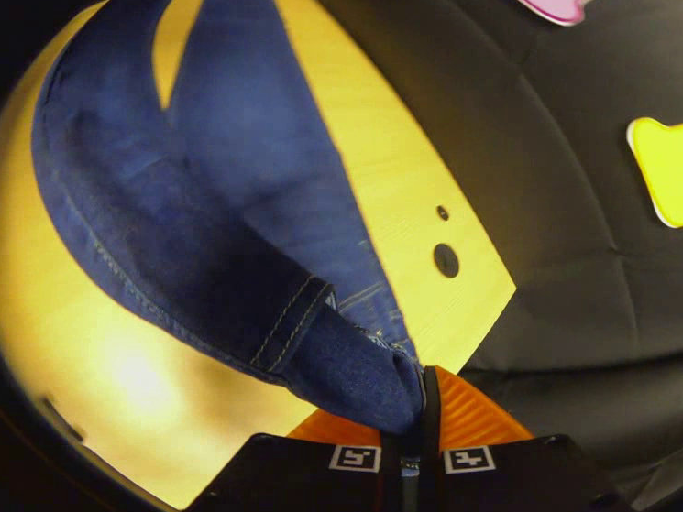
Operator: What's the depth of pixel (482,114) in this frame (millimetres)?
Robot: 316 millimetres, roughly.
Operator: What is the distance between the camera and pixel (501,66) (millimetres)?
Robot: Roughly 243 millimetres.
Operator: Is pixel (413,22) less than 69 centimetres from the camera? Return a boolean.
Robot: True
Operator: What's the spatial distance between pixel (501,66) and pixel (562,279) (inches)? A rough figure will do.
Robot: Roughly 15 inches.
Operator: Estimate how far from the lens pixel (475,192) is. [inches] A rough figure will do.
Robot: Maybe 17 inches.
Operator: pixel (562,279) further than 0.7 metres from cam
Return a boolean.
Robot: False
